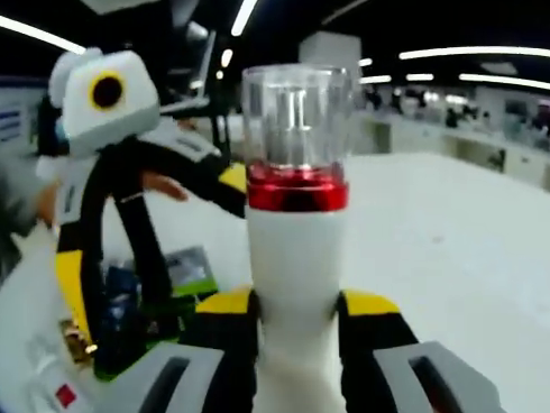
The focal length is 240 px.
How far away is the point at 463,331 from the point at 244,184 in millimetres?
205

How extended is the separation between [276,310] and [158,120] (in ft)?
0.543

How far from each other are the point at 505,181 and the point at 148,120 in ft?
2.661

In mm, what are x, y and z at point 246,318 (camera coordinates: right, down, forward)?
(-12, 43, 84)

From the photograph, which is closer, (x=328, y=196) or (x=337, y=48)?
(x=328, y=196)

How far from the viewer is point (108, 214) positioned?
1.211 ft

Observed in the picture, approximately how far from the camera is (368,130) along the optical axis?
326.4 cm

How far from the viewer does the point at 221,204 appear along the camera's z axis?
16.0 centimetres

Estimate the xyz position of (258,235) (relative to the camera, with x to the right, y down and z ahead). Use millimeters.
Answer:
(-6, 11, 93)

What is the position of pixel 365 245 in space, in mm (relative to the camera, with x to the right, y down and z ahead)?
(105, 47, 265)

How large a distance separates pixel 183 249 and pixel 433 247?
0.994ft

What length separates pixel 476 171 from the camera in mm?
544

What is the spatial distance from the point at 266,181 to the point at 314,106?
0.031 metres

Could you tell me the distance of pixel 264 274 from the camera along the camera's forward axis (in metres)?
0.099

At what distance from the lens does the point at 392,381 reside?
4.3 cm

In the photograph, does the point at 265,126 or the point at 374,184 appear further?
the point at 374,184

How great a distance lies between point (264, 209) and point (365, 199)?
1.145 feet

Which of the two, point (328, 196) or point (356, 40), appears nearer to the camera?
point (328, 196)

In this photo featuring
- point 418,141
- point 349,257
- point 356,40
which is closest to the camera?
point 349,257

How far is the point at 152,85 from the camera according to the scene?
14.5 centimetres

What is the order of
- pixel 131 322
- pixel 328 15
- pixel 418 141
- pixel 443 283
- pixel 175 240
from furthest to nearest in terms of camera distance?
pixel 328 15, pixel 418 141, pixel 175 240, pixel 443 283, pixel 131 322

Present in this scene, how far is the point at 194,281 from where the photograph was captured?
0.217 metres

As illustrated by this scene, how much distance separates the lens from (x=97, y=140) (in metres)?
0.136
